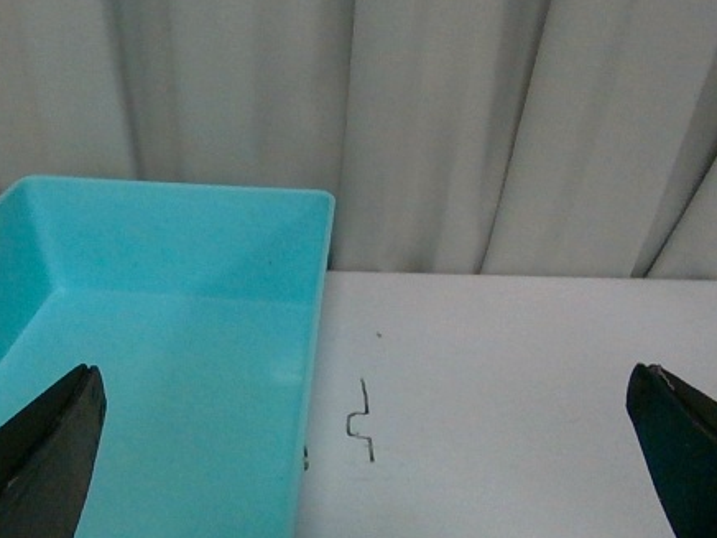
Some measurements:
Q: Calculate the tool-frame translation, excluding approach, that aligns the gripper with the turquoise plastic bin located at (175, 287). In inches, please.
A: You'd move 4.2 inches left and 9.3 inches down.
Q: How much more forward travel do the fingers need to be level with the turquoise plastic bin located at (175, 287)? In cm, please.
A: Around 36.2 centimeters forward.
